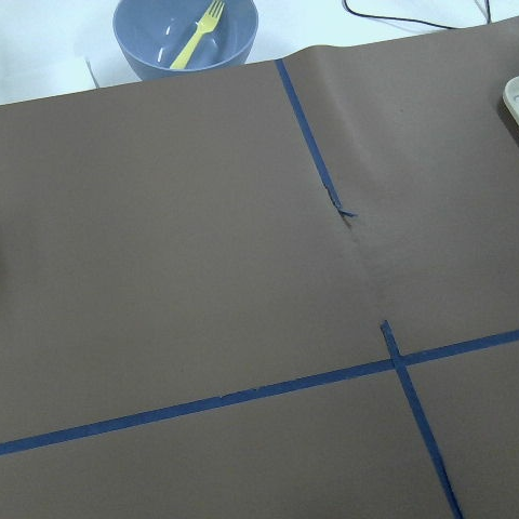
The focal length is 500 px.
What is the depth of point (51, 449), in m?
0.436
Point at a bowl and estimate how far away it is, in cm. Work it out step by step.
Location: (152, 29)
Opposite edges: (117, 40), (253, 40)
Size in pixels = 253 − 117 = 136 px
Real size ≈ 18.2 cm
Depth = focal length × real size ÷ size in pixels = 500 × 18.2 ÷ 136 = 66.9 cm
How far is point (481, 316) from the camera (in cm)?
48.3
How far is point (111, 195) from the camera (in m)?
0.549
